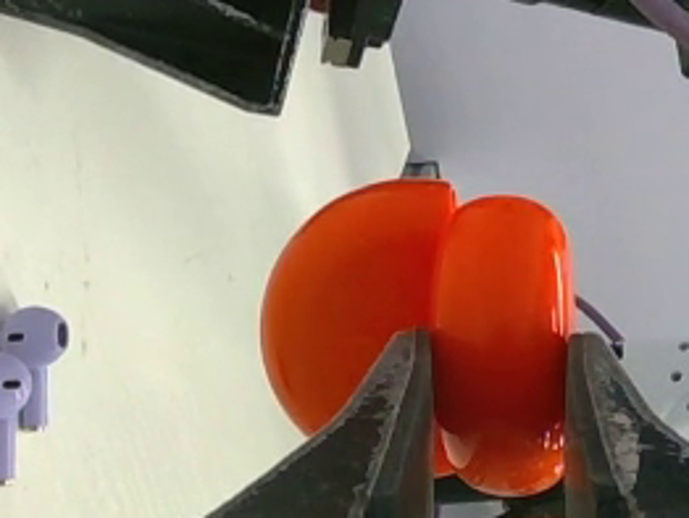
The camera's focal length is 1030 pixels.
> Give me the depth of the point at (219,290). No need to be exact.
Around 410 mm
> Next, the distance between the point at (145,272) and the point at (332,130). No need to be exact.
Around 251 mm
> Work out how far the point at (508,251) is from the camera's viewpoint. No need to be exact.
Around 142 mm
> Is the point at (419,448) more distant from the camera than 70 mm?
Yes
